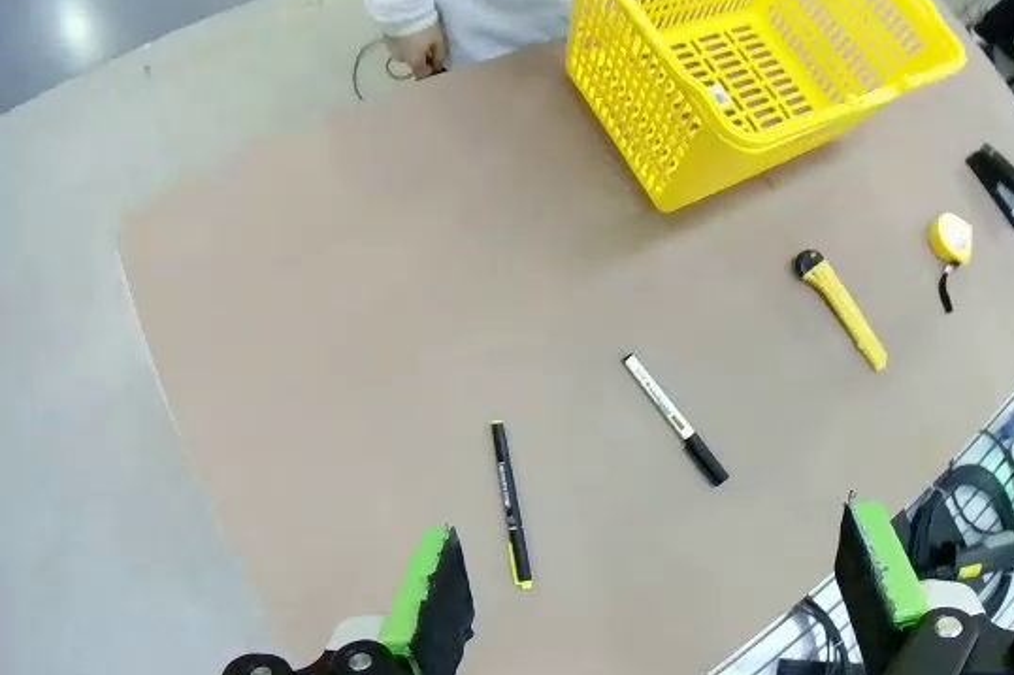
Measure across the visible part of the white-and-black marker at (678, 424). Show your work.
Real size ≈ 13.7 cm
Opposite edges: (626, 355), (721, 481)
Size in pixels = √((721 - 626)² + (481 - 355)²) = 158 px
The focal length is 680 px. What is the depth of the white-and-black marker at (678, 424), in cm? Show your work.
Depth = focal length × real size / size in pixels = 680 × 13.7 / 158 = 59.0 cm
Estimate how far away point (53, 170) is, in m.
1.268
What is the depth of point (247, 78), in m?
1.500
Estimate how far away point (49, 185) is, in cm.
125.6
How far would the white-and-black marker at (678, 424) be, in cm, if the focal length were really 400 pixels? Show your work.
Depth = focal length × real size / size in pixels = 400 × 13.7 / 158 = 34.7 cm
